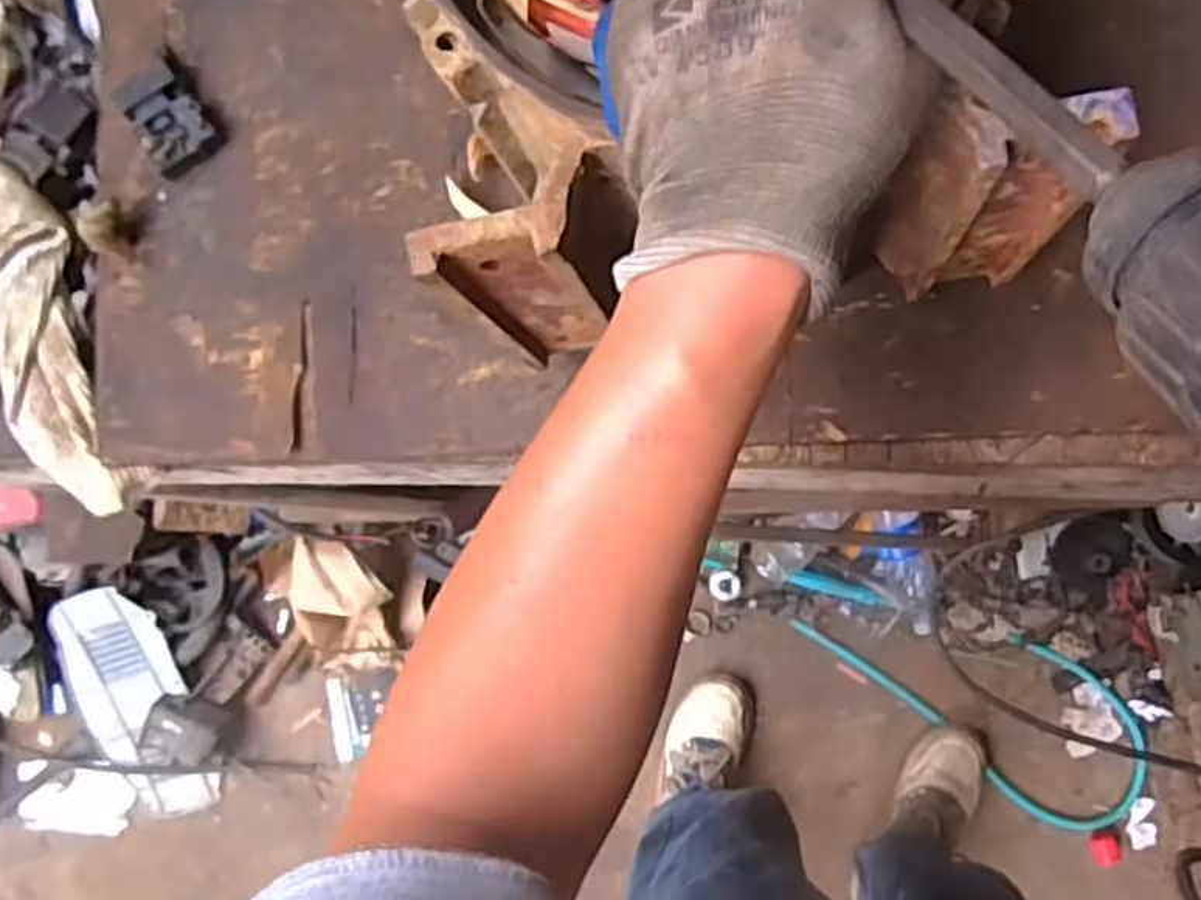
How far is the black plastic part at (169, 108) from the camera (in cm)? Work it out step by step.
Opposite edges: (138, 72), (197, 164)
True size ≈ 6.4 cm
Size in pixels = √((197 - 138)² + (164 - 72)²) = 109 px
Focal length ≈ 990 px
Depth = focal length × true size / size in pixels = 990 × 6.4 / 109 = 58.1 cm
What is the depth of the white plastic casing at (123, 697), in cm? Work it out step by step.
Opposite edges: (82, 591), (184, 814)
True size ≈ 35.3 cm
Size in pixels = √((184 - 82)² + (814 - 591)²) = 245 px
Depth = focal length × true size / size in pixels = 990 × 35.3 / 245 = 142.6 cm
